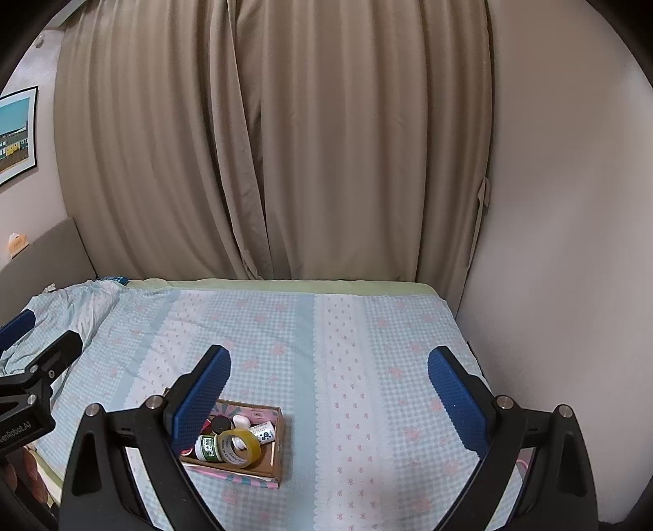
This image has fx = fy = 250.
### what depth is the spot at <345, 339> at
The depth is 786 mm.

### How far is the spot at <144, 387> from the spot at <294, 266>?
Just about 794 mm.

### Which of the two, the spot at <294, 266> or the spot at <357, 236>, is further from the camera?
That would be the spot at <294, 266>.

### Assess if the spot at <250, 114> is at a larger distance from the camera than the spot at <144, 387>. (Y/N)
Y

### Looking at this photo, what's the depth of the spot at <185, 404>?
I'd estimate 67 mm.

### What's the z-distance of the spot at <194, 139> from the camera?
I'd say 722 mm.

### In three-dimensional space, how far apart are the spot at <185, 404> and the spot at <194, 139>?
I get 964 mm.

